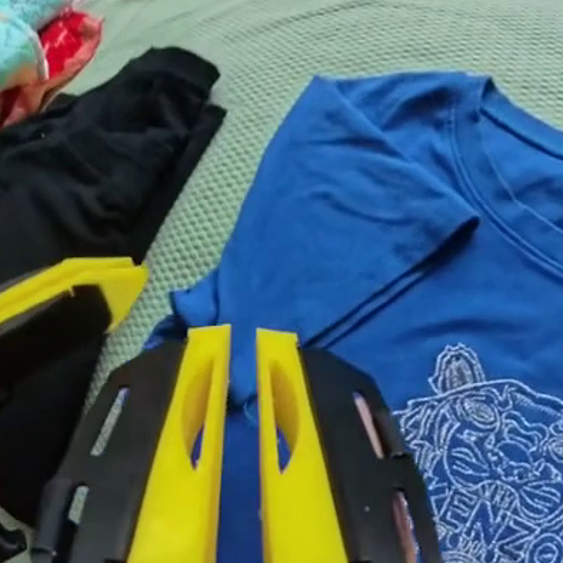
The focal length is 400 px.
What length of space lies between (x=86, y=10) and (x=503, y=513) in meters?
0.905

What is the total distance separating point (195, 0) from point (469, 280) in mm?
495

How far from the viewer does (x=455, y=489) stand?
16.9 cm

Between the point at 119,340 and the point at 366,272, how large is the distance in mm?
180

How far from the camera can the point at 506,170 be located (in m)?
0.215

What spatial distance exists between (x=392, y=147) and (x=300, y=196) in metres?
0.065

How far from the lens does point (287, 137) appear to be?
0.262 metres

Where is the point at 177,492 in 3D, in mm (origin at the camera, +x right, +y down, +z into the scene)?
(-19, 39, 66)

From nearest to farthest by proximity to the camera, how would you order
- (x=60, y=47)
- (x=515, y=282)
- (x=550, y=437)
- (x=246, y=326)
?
(x=550, y=437)
(x=515, y=282)
(x=246, y=326)
(x=60, y=47)

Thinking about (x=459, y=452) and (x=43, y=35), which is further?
(x=43, y=35)

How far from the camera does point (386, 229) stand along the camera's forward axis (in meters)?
0.227

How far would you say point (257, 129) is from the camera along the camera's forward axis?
300 millimetres

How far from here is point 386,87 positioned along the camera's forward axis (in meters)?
0.259

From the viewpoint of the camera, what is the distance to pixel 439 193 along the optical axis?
0.717ft

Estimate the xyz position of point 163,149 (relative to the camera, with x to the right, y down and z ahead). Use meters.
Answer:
(-0.083, -0.097, 0.275)

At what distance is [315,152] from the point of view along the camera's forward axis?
0.839 ft

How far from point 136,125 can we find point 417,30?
0.239 meters

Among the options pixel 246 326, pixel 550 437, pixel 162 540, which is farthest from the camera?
pixel 246 326

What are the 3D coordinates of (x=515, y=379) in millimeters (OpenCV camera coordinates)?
(119, 45, 179)

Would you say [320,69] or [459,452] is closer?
[459,452]

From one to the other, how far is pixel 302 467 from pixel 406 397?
138mm

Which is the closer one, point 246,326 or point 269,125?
point 246,326

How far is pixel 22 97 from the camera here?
487 mm
